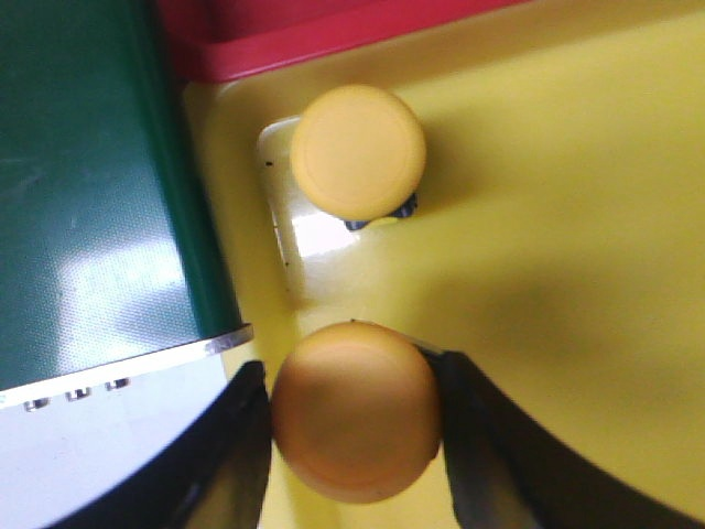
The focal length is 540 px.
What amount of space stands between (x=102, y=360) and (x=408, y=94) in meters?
0.151

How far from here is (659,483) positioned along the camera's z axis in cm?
22.0

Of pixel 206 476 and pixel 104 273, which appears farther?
pixel 104 273

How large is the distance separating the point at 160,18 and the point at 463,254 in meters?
0.140

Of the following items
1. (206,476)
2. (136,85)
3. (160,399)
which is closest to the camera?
(206,476)

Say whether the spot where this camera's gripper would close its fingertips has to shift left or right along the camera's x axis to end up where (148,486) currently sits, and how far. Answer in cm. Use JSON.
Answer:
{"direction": "left", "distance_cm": 2.9}

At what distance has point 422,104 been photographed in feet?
0.736

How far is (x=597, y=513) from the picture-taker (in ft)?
0.201

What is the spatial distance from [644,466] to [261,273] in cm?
17.3

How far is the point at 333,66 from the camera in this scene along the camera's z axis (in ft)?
0.663

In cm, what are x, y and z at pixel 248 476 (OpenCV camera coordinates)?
(-1.7, 3.7, 9.1)

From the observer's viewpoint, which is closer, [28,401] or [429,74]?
[28,401]

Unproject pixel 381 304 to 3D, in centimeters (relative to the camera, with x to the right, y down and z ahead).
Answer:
(1.4, 2.2, 22.8)

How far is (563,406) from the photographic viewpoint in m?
0.222

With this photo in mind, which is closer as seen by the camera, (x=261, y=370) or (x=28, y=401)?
(x=261, y=370)

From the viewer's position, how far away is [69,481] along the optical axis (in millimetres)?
246

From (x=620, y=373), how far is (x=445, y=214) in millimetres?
95

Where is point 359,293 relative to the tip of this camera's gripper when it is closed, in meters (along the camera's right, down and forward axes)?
(0.001, -0.014, 0.112)

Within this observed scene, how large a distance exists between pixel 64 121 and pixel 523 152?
16.7cm

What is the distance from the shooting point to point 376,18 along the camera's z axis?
0.196 m

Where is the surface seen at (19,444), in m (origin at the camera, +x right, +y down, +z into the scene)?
(-0.149, 0.087, 0.248)

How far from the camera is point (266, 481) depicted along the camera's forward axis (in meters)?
0.104

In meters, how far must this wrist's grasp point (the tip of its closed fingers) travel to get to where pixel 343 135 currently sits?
0.074

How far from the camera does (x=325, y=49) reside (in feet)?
0.645

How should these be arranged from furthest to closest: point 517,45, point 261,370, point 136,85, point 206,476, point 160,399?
point 160,399
point 517,45
point 136,85
point 261,370
point 206,476

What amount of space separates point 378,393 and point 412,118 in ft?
0.265

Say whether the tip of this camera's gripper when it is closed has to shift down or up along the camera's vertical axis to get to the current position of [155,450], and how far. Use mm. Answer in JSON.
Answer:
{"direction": "down", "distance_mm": 56}
